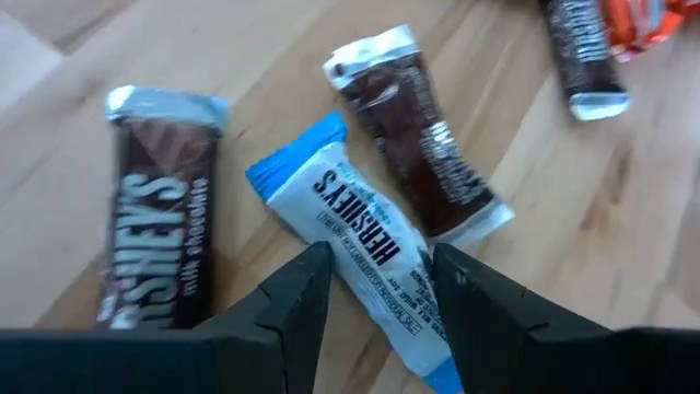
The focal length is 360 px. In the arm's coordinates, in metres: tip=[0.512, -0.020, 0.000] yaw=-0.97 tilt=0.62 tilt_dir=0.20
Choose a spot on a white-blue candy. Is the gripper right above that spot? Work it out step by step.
White-blue candy: at (366, 246)
Where the gripper would land: (385, 261)
Offset right in the image: about -0.008 m
Offset up in the image: about 0.004 m
Image right, in the arm's axes = (cos(yaw), sin(yaw)) = (cos(-0.97), sin(-0.97)) = (0.565, -0.825)
Image up, in the arm's axes = (-sin(yaw), cos(yaw)) = (0.825, 0.565)
Move = offset right * image right + offset up * image up = -0.008 * (0.565, -0.825) + 0.004 * (0.825, 0.565) = (-0.001, 0.009) m
Target = tip + move = (0.512, -0.020) + (-0.001, 0.009) = (0.511, -0.011) m
Distance to move = sqrt((-0.001)^2 + 0.009^2) = 0.009 m
Lined up (within 0.02 m)? 0.009 < 0.02, so yes
